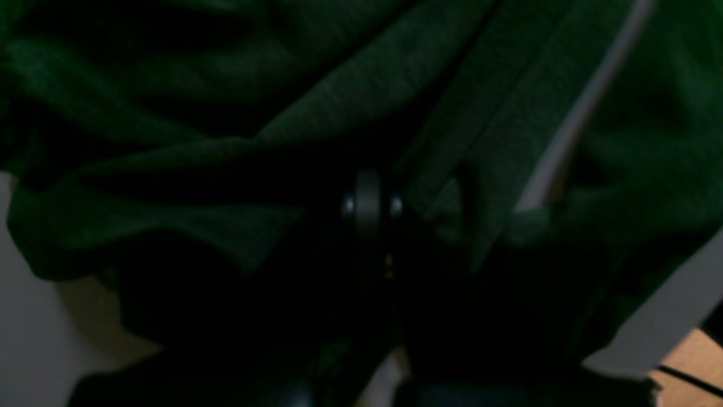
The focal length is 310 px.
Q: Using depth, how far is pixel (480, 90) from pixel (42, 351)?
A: approx 23.1 cm
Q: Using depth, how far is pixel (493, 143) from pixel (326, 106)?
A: approx 5.9 cm
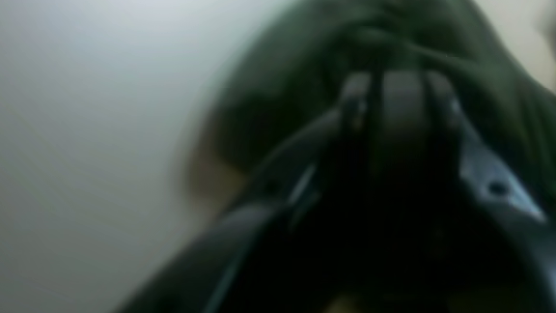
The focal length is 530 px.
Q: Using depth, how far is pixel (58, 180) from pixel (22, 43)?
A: approx 4.7 cm
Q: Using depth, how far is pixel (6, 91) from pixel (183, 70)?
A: approx 6.0 cm
